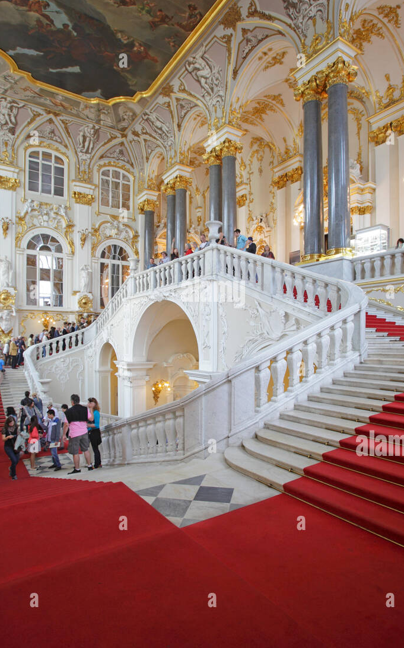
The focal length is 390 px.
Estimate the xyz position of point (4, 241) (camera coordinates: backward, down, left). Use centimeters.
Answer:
(-1887, -399, 951)

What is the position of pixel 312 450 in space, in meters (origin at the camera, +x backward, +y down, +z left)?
(-3.86, 1.27, -1.12)

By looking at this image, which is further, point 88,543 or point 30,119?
point 30,119

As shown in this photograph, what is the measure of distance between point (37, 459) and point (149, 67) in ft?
54.6

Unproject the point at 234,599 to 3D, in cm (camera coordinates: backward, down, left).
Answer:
(-199, 142, -17)

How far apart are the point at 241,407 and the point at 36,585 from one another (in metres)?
2.99

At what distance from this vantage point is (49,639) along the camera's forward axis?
5.59 ft

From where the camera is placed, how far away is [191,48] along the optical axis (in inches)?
603

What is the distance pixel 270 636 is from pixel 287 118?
19.5 meters

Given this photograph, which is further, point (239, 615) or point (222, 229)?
point (222, 229)

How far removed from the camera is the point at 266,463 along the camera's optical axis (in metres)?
4.01

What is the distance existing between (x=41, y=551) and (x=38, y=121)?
22.4 meters

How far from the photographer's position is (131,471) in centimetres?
494

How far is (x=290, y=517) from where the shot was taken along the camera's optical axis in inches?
116

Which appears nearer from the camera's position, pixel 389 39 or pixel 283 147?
pixel 389 39

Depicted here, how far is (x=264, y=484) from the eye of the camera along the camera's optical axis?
3.64m

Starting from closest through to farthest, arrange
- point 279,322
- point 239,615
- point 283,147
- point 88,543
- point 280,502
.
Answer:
point 239,615 < point 88,543 < point 280,502 < point 279,322 < point 283,147

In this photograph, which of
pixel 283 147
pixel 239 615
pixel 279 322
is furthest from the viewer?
pixel 283 147

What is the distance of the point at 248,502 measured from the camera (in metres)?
3.27

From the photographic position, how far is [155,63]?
55.5ft

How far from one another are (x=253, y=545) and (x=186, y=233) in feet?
56.9

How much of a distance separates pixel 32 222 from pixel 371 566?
2106cm

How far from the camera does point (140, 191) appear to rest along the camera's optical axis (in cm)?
2269
